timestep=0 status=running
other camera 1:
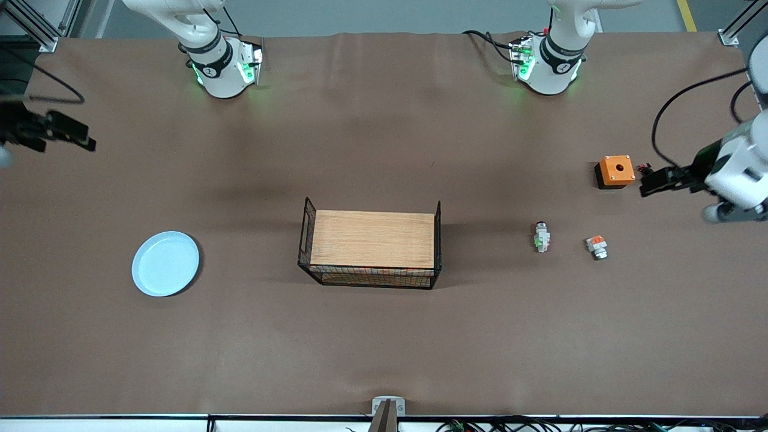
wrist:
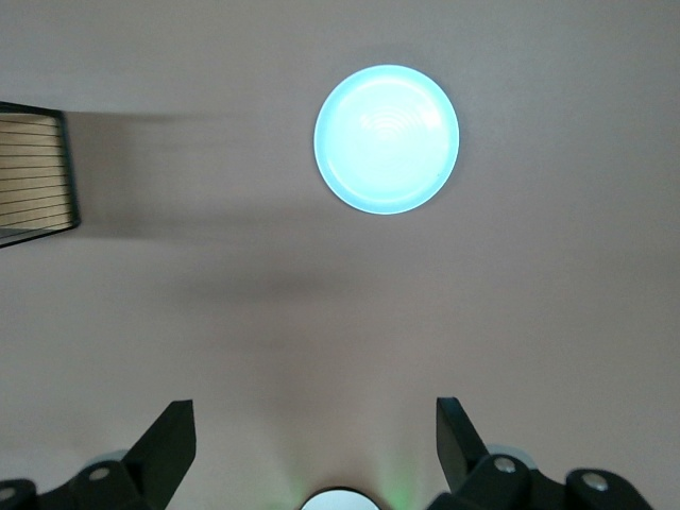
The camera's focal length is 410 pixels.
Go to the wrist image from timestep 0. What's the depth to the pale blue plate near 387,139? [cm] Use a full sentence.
The pale blue plate near 387,139 appears at a camera distance of 53.7 centimeters.
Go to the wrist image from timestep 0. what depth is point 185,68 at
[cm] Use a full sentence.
From where the picture was taken, point 185,68 is about 52.8 centimeters away.
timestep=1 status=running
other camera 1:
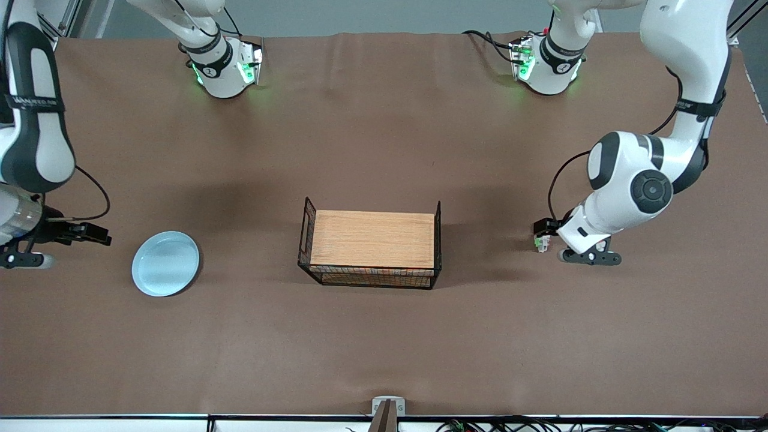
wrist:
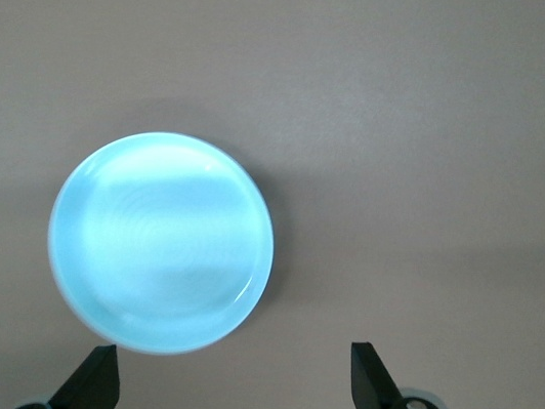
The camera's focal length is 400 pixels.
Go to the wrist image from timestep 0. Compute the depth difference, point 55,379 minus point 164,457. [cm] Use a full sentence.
The distance from the camera to point 55,379 exceeds that to point 164,457 by 53.1 centimeters.
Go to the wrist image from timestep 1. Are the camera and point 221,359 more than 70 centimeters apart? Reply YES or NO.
NO
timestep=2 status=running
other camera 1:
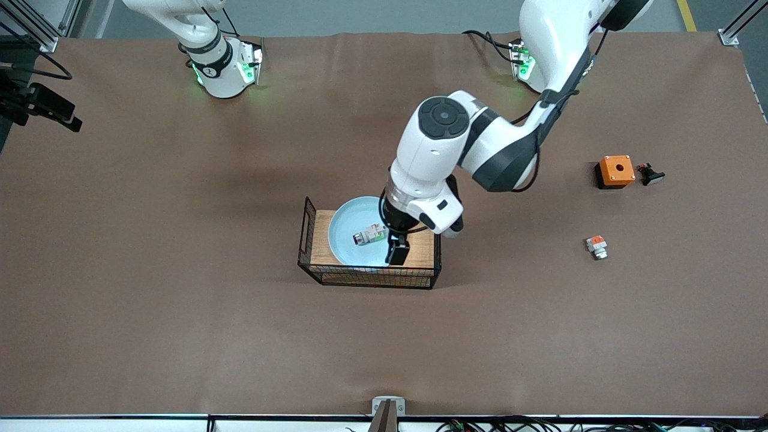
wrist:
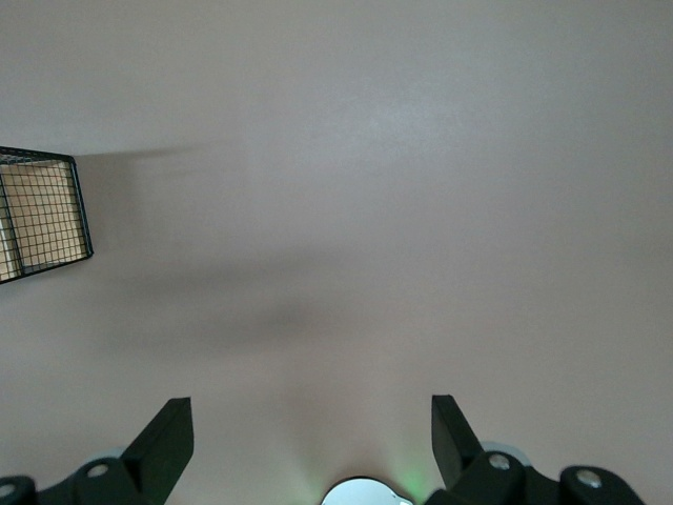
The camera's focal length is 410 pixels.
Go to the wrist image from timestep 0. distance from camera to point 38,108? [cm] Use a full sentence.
From where the picture was taken, point 38,108 is about 51.2 centimeters away.
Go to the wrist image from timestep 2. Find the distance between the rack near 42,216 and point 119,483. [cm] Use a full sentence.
The rack near 42,216 and point 119,483 sit about 61.7 centimeters from each other.
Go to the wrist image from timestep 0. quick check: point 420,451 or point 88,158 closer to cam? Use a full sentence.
Comparing how far point 420,451 and point 88,158 are from the camera, the nearer is point 88,158.
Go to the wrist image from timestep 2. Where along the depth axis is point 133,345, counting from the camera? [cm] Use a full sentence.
The camera depth at point 133,345 is 67.1 centimeters.
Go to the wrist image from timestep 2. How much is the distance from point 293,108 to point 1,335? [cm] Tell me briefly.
Straight-line distance, point 293,108 to point 1,335: 60.5 centimeters.
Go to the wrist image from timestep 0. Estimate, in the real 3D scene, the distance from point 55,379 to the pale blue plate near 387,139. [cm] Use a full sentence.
The pale blue plate near 387,139 lies at a distance from point 55,379 of about 63.9 centimeters.
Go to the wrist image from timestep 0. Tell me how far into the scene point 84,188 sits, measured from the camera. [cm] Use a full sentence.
The camera depth at point 84,188 is 57.3 centimeters.
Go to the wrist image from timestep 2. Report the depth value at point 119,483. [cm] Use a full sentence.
The camera is separated from point 119,483 by 9.8 centimeters.
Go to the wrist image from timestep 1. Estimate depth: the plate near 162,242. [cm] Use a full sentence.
The z-distance from the camera to the plate near 162,242 is 34.1 centimeters.
